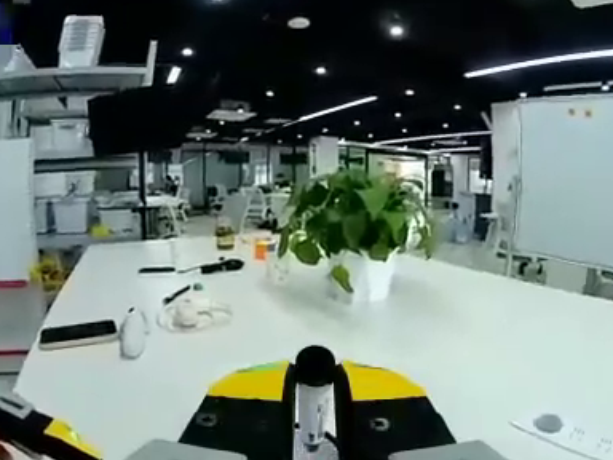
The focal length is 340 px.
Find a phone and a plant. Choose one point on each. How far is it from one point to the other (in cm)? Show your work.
Phone: pixel (82, 334), depth ≈ 49.9 cm
Plant: pixel (351, 211), depth ≈ 67.3 cm
Difference in the image plane ≈ 55.5 cm
Depth difference = 67.3 - 49.9 = 17.4 cm
Total distance = √(difference in the image plane² + depth difference²) = √(55.5² + 17.4²) = 58.2 cm
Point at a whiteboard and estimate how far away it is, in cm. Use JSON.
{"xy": [593, 192], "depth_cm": 82.9}
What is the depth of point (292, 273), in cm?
103.6
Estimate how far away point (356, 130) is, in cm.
489.2
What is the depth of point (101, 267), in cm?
101.5
